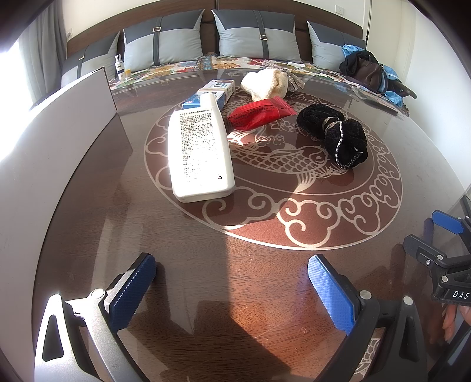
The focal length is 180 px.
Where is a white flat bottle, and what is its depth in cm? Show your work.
Location: (202, 150)
Endpoints: (167, 152), (228, 142)
Apparent size = sqrt((228 - 167)**2 + (152 - 142)**2) = 62 px
Physical size ~ 5.0 cm
Distance = focal length * physical size / apparent size = 180 * 5.0 / 62 = 14.5 cm
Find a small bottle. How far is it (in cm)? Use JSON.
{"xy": [119, 66], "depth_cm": 64.4}
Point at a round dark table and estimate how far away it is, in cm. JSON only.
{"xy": [235, 279], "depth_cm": 11.0}
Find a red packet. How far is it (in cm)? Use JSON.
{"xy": [261, 113], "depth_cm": 16.4}
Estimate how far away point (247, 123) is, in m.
0.173
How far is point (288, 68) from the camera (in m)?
0.727
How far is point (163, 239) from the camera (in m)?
0.125
